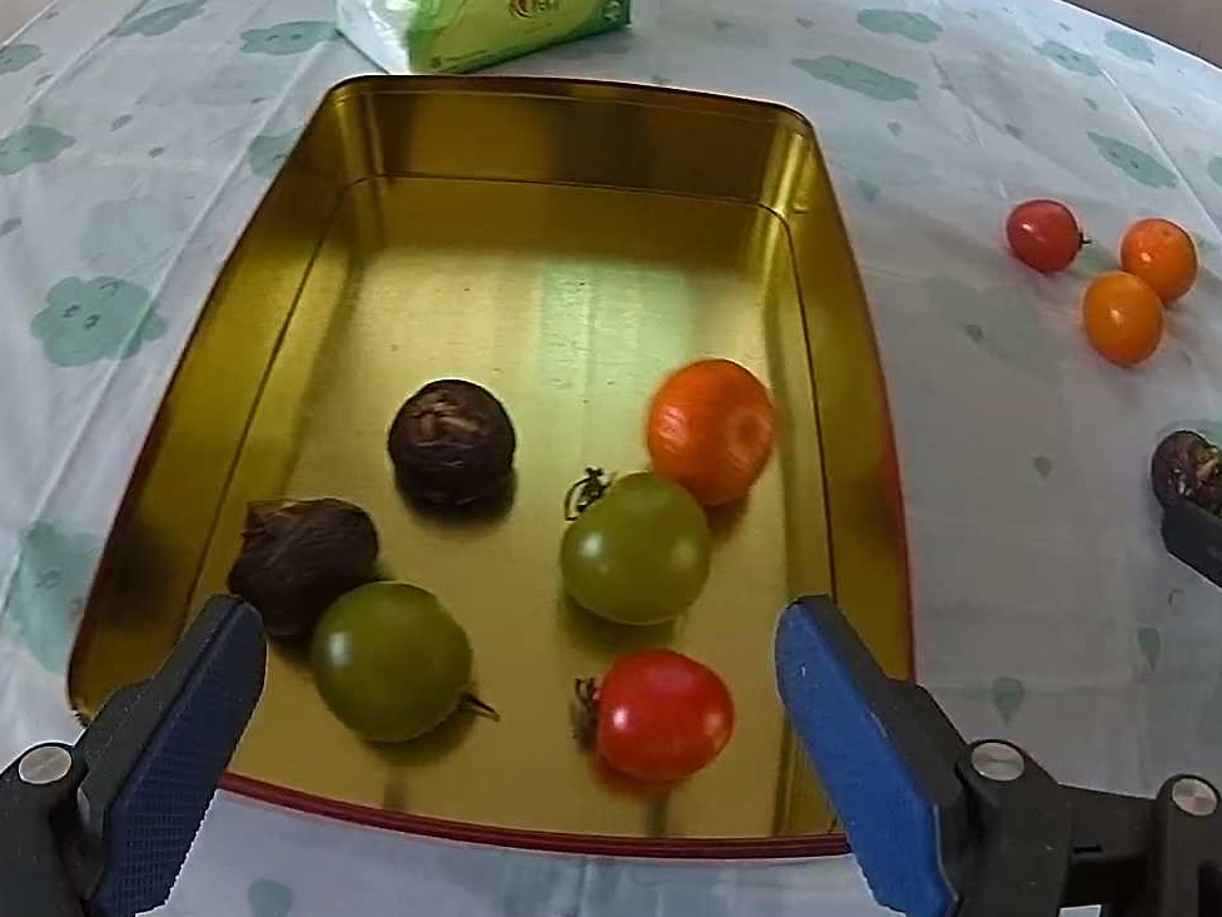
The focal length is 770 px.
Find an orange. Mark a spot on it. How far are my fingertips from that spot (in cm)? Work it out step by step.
Where the fingertips would meet: pixel (517, 599), depth ≈ 13.1 cm
Orange: pixel (709, 414), depth ≈ 20.3 cm
Ahead = object depth − fingertip depth = 20.3 − 13.1 = 7.2 cm
Right of the fingertips ≈ 5.1 cm
Down from the fingertips ≈ -3.0 cm
Straight-line distance = √(ahead² + right² + down²) = √(7.2² + 5.1² + (-3.0)²) = 9.3 cm
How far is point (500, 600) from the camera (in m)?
0.198
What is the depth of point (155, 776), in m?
0.072
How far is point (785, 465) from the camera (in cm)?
22.1
